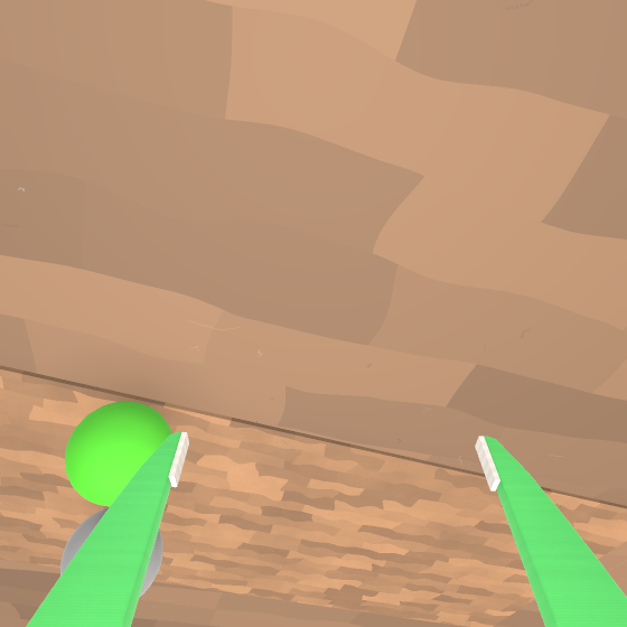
Are the camera and the ball @ (112, 448) less than 0.09m apart? Write 1 for yes and 0 for no. 0
how far away is the ball @ (112, 448) from the spot at (310, 123)
Tell me briefly. Somewhere around 0.184m.
is the spot at (367, 514) further away than 0.5m from cam
Write 1 for yes and 0 for no. 0
Need depth of the spot at (13, 108) from the camera. Answer in a sentence. It's 0.170m away.
Find the real distance, not the image one, between the spot at (102, 267) and the spot at (13, 108). Tell me briefly. About 0.073m apart.
Could you work out the distance between the spot at (339, 91) and the spot at (553, 64)? Tell me briefly. Somewhere around 0.079m.
In terms of distance to the camera, which is greater: the spot at (102, 267) or the spot at (553, 64)? Tell me briefly. The spot at (102, 267), by depth.
